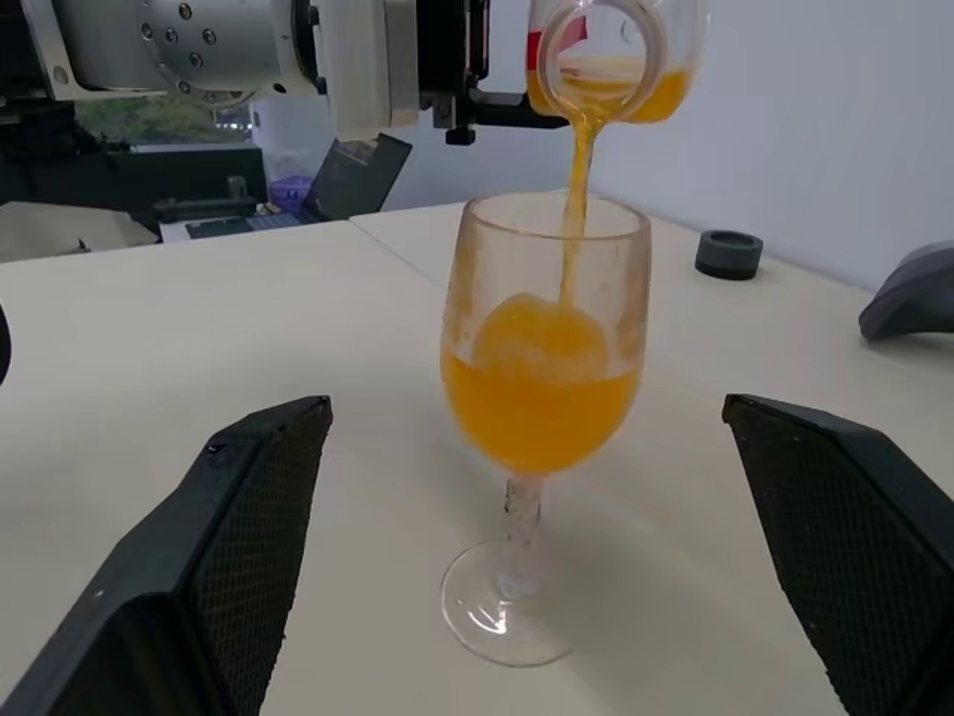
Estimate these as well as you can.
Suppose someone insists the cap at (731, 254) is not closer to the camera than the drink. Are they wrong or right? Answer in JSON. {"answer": "right"}
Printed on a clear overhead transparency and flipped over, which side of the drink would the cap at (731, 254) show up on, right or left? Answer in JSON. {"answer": "left"}
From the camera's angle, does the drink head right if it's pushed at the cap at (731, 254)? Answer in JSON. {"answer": "yes"}
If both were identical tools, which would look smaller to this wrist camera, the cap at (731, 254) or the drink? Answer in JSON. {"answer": "the cap"}
